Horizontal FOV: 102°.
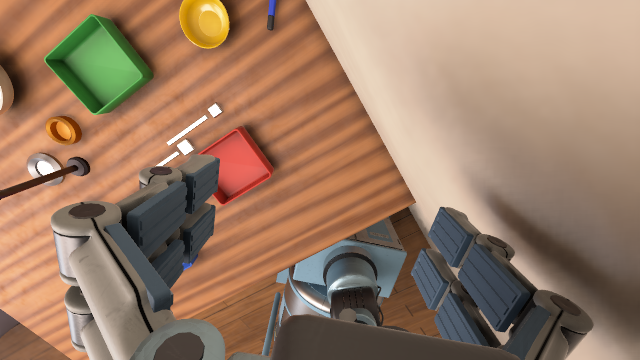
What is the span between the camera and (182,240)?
12.2cm

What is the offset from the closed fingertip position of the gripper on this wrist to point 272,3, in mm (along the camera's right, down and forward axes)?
(-99, -384, 387)

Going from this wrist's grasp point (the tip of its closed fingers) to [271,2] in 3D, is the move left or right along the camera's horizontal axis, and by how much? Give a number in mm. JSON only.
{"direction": "left", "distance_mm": 101}

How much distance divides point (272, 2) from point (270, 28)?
4.7cm

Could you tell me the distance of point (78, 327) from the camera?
80 millimetres

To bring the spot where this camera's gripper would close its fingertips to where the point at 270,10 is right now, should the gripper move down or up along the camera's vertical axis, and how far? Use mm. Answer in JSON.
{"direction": "up", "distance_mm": 373}

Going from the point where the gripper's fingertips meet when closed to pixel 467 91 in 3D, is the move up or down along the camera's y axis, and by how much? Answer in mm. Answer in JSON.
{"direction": "up", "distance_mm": 58}

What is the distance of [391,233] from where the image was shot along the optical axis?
1.092 metres

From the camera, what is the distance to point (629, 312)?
8.3 centimetres

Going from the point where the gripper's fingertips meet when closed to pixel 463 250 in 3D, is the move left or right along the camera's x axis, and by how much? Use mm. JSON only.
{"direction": "right", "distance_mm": 65}

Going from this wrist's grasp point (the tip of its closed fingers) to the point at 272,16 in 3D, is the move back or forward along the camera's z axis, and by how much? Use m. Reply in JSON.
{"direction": "forward", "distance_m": 0.395}

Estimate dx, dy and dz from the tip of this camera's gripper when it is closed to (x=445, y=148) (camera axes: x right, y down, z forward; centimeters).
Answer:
(8.3, -4.4, 2.8)

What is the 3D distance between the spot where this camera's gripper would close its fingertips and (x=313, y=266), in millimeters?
909

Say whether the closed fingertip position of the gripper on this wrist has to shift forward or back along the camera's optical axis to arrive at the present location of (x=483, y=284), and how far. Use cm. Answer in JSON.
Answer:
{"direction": "back", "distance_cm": 4.6}

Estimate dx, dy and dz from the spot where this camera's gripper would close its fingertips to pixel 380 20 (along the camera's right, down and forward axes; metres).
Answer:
(0.035, -0.119, 0.010)

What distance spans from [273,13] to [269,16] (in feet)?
0.034

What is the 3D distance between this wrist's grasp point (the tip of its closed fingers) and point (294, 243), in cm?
63.7

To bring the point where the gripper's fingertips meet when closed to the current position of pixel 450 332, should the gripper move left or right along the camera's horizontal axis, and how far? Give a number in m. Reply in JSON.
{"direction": "right", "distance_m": 0.056}

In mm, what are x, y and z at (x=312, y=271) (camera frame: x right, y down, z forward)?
(-29, 355, 1011)
